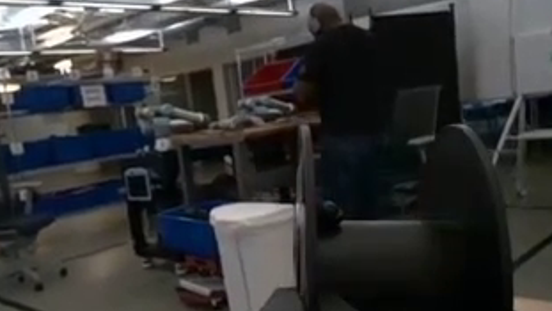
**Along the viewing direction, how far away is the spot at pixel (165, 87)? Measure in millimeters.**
About 5692 millimeters.

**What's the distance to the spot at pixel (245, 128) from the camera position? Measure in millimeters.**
About 3672 millimeters.

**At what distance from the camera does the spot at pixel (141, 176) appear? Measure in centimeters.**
About 392.8 centimeters.

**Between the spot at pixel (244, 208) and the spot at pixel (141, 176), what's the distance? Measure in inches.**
About 51.0 inches.

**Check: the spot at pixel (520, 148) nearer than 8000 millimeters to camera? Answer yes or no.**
Yes.

